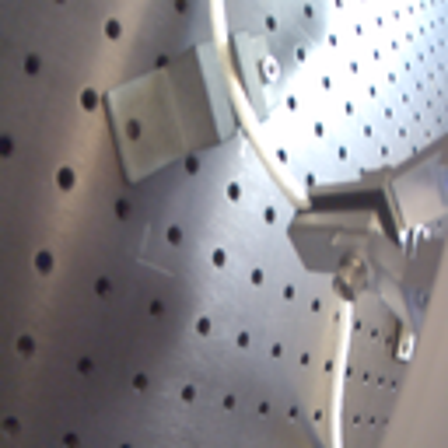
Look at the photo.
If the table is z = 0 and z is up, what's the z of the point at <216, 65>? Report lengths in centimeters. 2.8
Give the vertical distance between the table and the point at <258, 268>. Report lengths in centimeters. 0.0
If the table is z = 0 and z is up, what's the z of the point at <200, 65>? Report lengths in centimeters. 2.8
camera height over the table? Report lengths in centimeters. 13.8
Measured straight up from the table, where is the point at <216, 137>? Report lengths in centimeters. 2.6
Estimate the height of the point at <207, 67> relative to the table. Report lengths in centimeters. 2.8
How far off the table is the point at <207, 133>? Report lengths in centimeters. 2.2
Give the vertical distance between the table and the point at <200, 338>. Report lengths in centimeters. 0.0
